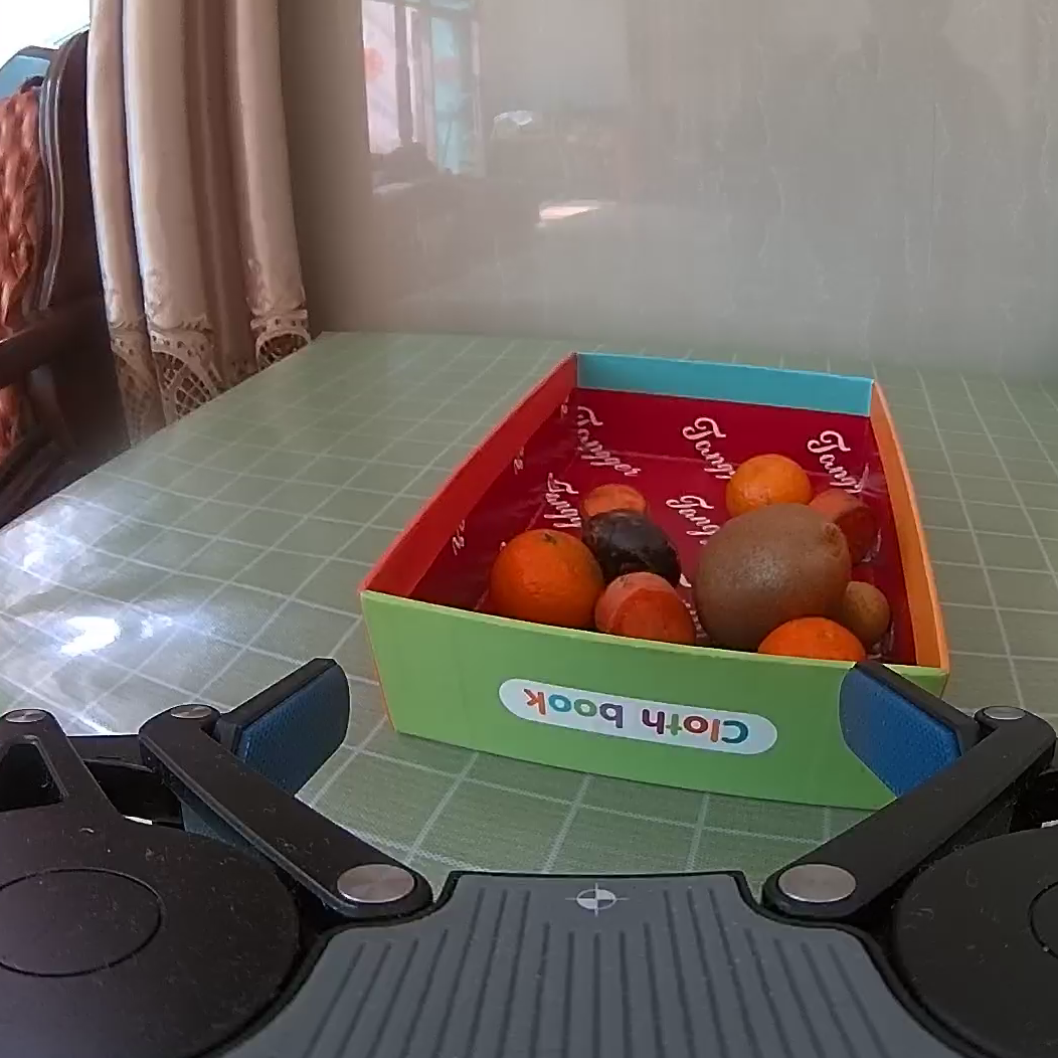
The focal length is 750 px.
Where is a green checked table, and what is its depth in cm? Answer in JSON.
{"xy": [195, 515], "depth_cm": 37.0}
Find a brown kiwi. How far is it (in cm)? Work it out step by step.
Position in the image: (770, 584)
Opposite edges: (694, 601), (849, 544)
Size in pixels = sqrt((849 - 694)**2 + (601 - 544)**2) = 165 px
Actual size ~ 5.7 cm
Depth = focal length * actual size / size in pixels = 750 * 5.7 / 165 = 25.9 cm
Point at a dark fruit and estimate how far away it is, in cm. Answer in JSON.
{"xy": [629, 545], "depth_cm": 27.6}
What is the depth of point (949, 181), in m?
0.533
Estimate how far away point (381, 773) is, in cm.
21.7
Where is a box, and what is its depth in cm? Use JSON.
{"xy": [638, 720], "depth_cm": 20.2}
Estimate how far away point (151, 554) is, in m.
0.331
